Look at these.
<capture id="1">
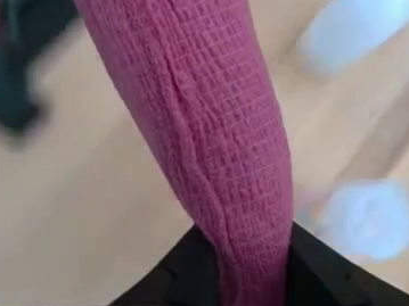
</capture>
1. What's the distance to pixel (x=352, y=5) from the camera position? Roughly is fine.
~17 cm
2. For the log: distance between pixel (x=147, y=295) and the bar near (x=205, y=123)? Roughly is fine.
~3 cm
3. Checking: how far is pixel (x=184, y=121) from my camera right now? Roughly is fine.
~8 cm
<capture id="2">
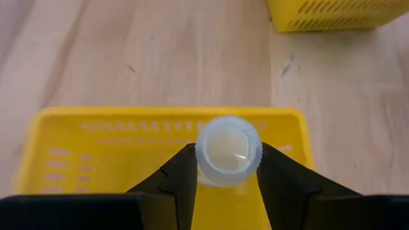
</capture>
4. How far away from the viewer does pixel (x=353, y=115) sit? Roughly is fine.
~19 cm
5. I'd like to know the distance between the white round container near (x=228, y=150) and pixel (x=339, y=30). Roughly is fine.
~22 cm
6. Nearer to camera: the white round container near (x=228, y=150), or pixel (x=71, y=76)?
the white round container near (x=228, y=150)
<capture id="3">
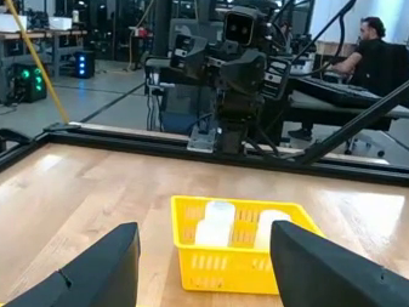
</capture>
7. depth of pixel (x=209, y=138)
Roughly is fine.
~82 cm
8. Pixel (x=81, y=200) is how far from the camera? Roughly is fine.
~54 cm
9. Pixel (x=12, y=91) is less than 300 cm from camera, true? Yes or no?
no
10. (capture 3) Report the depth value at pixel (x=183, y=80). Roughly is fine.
~118 cm
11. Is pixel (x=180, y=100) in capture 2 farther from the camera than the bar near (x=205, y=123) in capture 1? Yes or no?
yes
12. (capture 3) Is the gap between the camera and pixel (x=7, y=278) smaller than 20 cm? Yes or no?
no
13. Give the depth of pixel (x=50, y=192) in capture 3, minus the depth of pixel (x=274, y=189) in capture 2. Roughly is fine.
47 cm
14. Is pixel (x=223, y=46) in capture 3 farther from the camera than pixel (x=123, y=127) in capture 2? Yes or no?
yes
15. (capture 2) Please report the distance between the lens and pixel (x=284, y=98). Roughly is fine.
~19 cm
